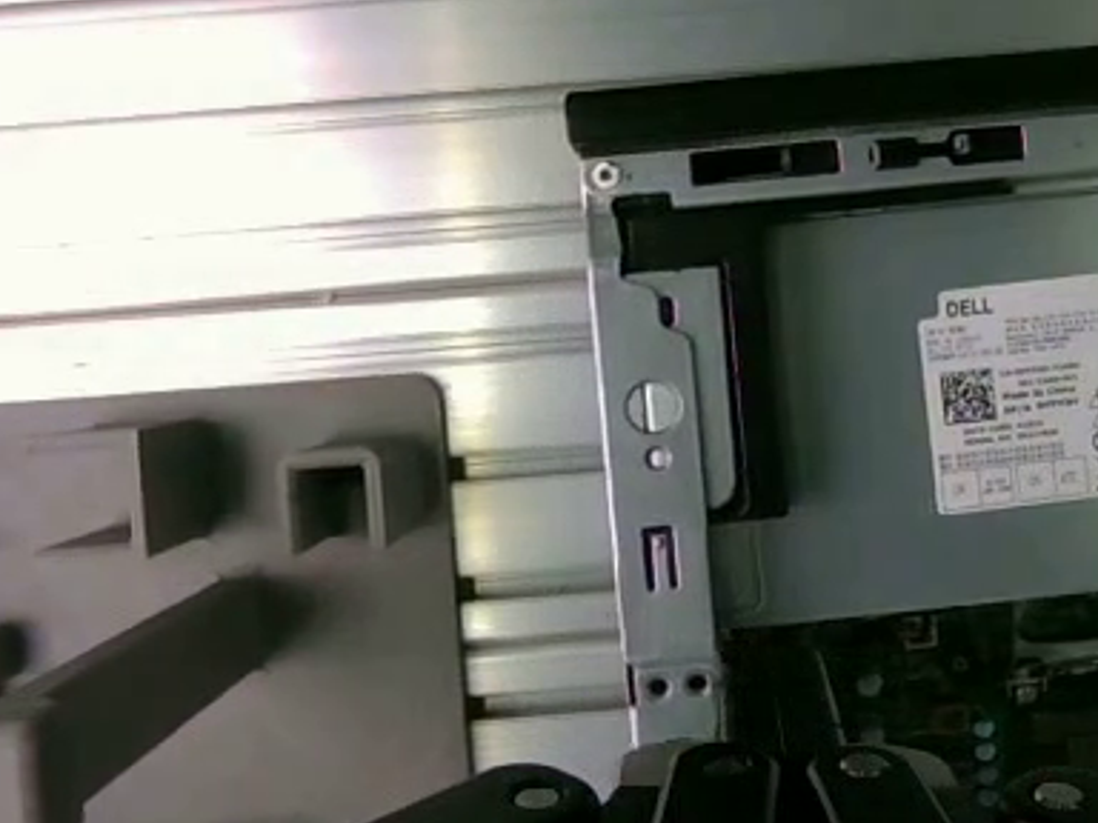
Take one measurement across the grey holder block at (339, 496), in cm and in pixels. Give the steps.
Physical size: about 4.5 cm
Edges: (283, 501), (426, 490)
Size in the image = sqrt((426 - 283)^2 + (501 - 490)^2) = 143 px
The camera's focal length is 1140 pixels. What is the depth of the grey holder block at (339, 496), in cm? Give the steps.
Distance from the camera = focal length * physical size / size in the image = 1140 * 4.5 / 143 = 35.9 cm
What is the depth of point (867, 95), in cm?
20.5
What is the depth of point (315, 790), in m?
0.37
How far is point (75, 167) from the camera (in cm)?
36.9
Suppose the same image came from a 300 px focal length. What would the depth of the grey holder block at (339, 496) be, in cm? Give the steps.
Distance from the camera = focal length * physical size / size in the image = 300 * 4.5 / 143 = 9.4 cm
